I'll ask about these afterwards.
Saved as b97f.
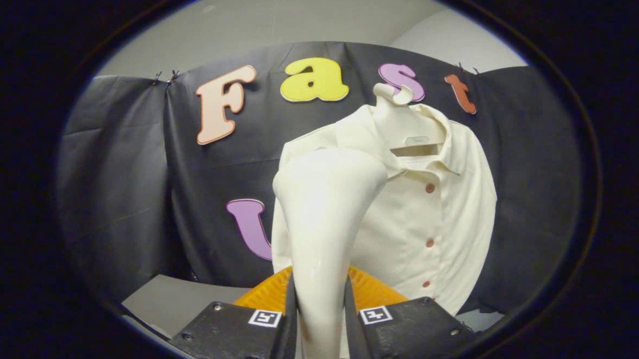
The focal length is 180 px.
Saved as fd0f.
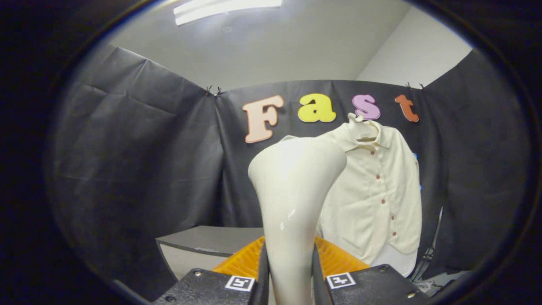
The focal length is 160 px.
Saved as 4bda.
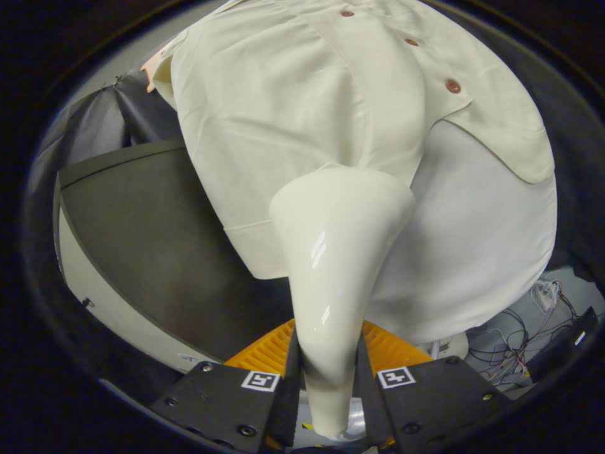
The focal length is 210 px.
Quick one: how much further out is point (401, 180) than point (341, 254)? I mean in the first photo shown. That's about 11.7 cm.
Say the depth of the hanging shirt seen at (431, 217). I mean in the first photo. About 21.3 cm.
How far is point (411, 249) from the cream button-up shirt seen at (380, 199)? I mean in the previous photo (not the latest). Estimated: 29.5 cm.
